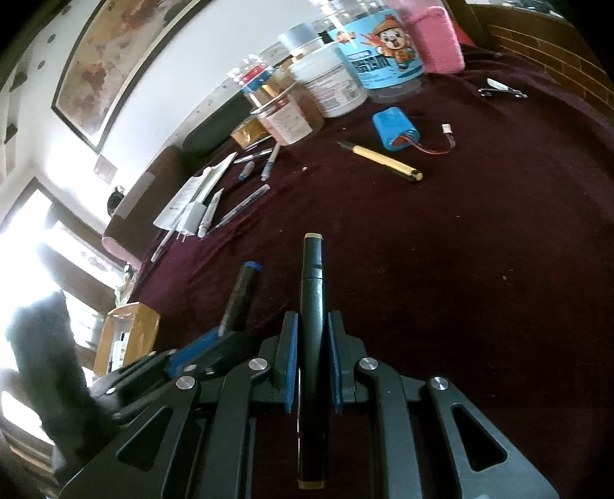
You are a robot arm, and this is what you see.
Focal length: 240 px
Point (246,309) sits 0.171 metres from the camera.
Comparing how far point (248,114) and point (425,207) are from the camera, the nearer is point (425,207).
In this image, the depth of point (338,388) is roughly 0.066 metres.
Point (425,207) and point (500,320) sit about 0.093 metres from each other.
